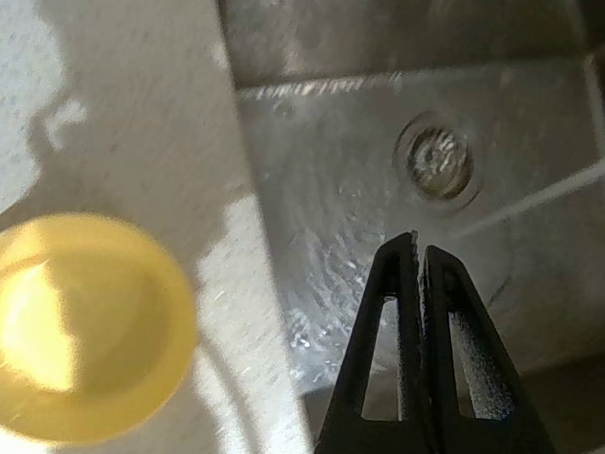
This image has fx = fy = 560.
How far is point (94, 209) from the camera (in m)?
0.34
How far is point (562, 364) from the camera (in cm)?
69.1
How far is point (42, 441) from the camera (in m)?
0.28
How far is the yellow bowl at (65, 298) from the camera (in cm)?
29.5
